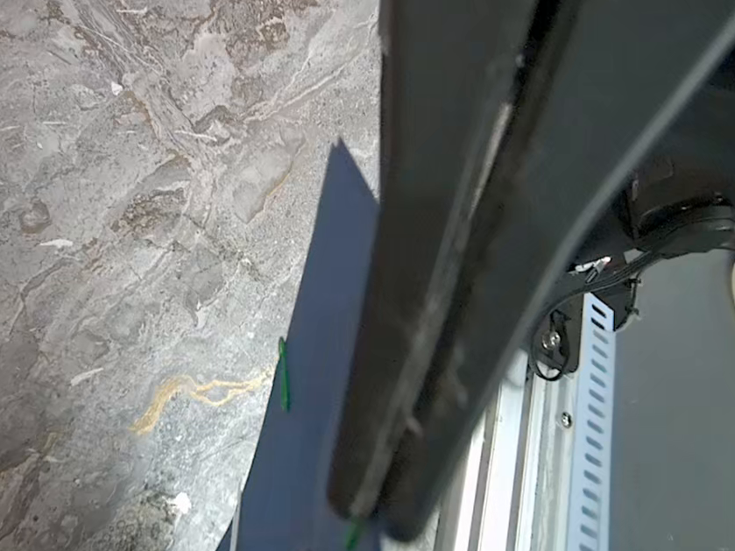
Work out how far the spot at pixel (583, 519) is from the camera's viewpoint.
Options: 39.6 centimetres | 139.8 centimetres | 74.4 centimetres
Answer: 39.6 centimetres
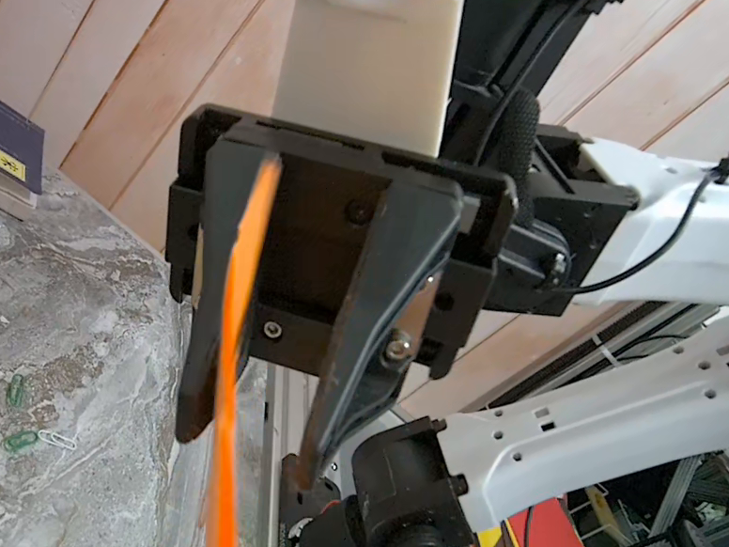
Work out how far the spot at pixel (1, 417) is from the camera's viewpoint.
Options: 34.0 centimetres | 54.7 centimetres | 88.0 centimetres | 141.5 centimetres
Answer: 34.0 centimetres
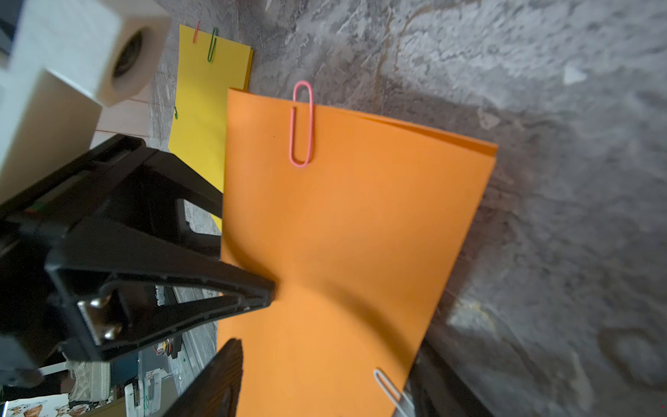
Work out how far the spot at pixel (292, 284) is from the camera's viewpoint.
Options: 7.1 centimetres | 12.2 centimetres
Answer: 12.2 centimetres
